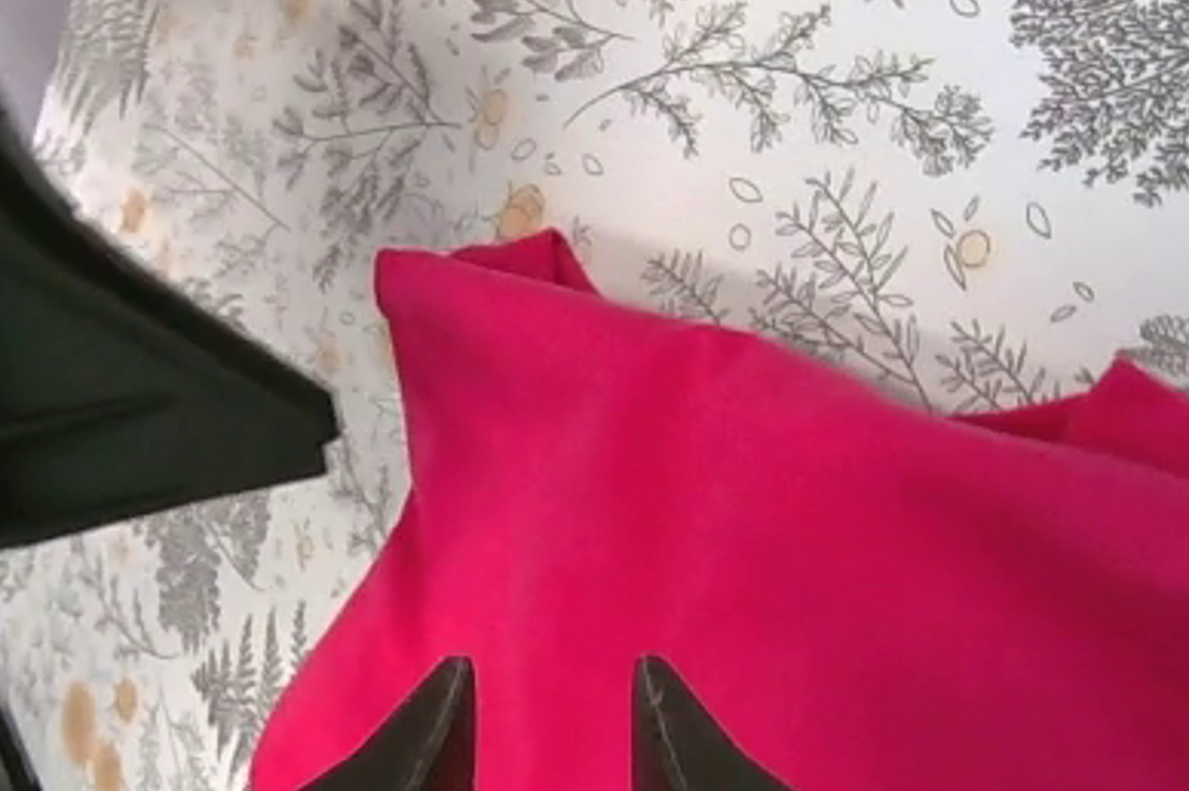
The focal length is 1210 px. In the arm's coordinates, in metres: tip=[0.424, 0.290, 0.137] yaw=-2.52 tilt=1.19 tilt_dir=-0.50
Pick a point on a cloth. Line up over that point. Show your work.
Cloth: pixel (1012, 639)
Going straight down, the gripper lands at: (959, 678)
Gap right in the image ~ 0.010 m
Gap up in the image ~ 0.007 m
Image right, in the arm's axes = (cos(yaw), sin(yaw)) = (cos(-2.52), sin(-2.52)) = (-0.813, -0.582)
Image up, in the arm's axes = (-sin(yaw), cos(yaw)) = (0.582, -0.813)
Move = gap right * image right + gap up * image up = 0.010 * (-0.813, -0.582) + 0.007 * (0.582, -0.813) = (-0.004, -0.012) m
Goal = tip + move = (0.424, 0.290) + (-0.004, -0.012) = (0.420, 0.278) m
Distance to move = sqrt((-0.004)**2 + (-0.012)**2) = 0.013 m
Lined up before the move (within 0.02 m)? 0.013 < 0.02, so yes
